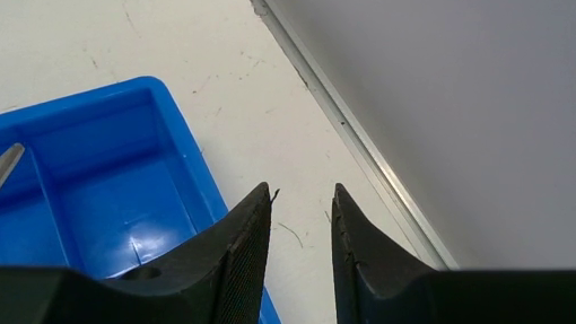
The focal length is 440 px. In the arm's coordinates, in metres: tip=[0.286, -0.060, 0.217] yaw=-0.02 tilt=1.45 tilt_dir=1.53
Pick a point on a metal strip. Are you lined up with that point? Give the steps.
Metal strip: pixel (425, 239)
Where the gripper would land if lowered vertically: (252, 315)
Offset right in the image ≈ 0.151 m
Offset up in the image ≈ 0.076 m
Image right, in the arm's axes = (cos(yaw), sin(yaw)) = (cos(-0.02), sin(-0.02)) = (1.000, -0.020)
Image up, in the arm's axes = (-sin(yaw), cos(yaw)) = (0.020, 1.000)
Move = offset right · image right + offset up · image up = 0.151 · (1.000, -0.020) + 0.076 · (0.020, 1.000) = (0.153, 0.073) m
New position = tip + move = (0.286, -0.060) + (0.153, 0.073) = (0.439, 0.013) m
Distance to move = √(0.153² + 0.073²) = 0.170 m
Lined up (within 0.02 m)? 0.170 ≥ 0.02, so no
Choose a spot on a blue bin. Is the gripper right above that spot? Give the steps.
Blue bin: pixel (111, 184)
Where the gripper would land if lowered vertically: (252, 315)
Offset right in the image ≈ -0.117 m
Offset up in the image ≈ 0.090 m
Image right, in the arm's axes = (cos(yaw), sin(yaw)) = (cos(-0.02), sin(-0.02)) = (1.000, -0.020)
Image up, in the arm's axes = (-sin(yaw), cos(yaw)) = (0.020, 1.000)
Move = offset right · image right + offset up · image up = -0.117 · (1.000, -0.020) + 0.090 · (0.020, 1.000) = (-0.115, 0.092) m
New position = tip + move = (0.286, -0.060) + (-0.115, 0.092) = (0.171, 0.032) m
Distance to move = √((-0.115)² + 0.092²) = 0.147 m
Lined up (within 0.02 m)? 0.147 ≥ 0.02, so no
